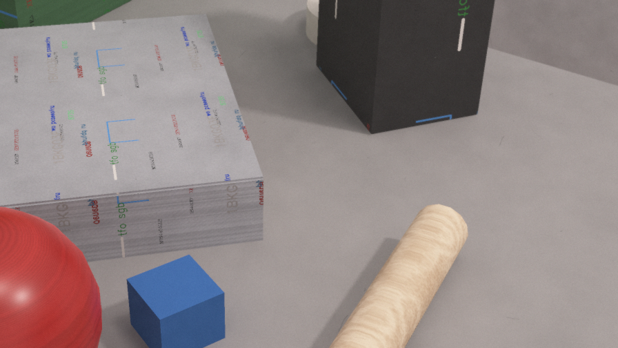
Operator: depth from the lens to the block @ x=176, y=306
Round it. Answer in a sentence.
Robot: By my estimate, the block @ x=176, y=306 is 15 inches from the camera.
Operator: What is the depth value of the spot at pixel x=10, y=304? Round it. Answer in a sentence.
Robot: In this image, the depth of the spot at pixel x=10, y=304 is roughly 13 inches.
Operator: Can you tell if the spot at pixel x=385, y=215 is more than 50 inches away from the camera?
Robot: no
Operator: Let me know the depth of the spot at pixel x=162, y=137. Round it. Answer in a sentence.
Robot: The spot at pixel x=162, y=137 has a depth from the camera of 18 inches.
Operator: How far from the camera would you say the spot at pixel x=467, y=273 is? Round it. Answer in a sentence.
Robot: The spot at pixel x=467, y=273 appears at a camera distance of 18 inches.
